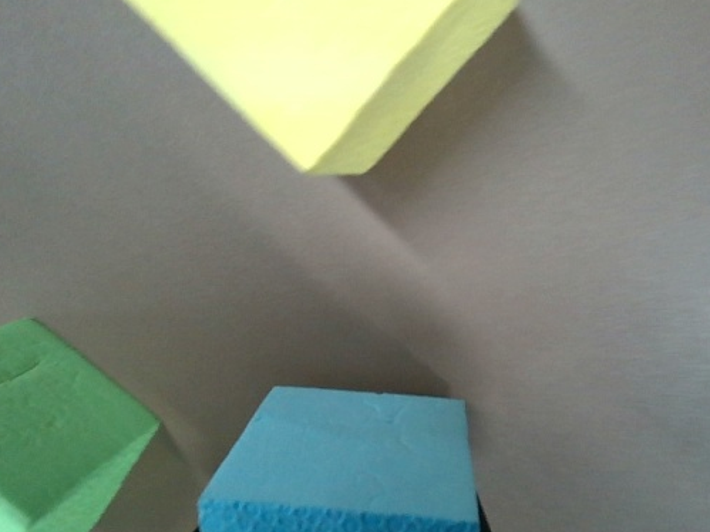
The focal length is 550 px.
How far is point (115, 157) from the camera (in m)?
0.172
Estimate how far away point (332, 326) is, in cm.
17.5
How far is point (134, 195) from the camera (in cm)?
17.4
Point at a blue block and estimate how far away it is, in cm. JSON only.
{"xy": [340, 528], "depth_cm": 11.3}
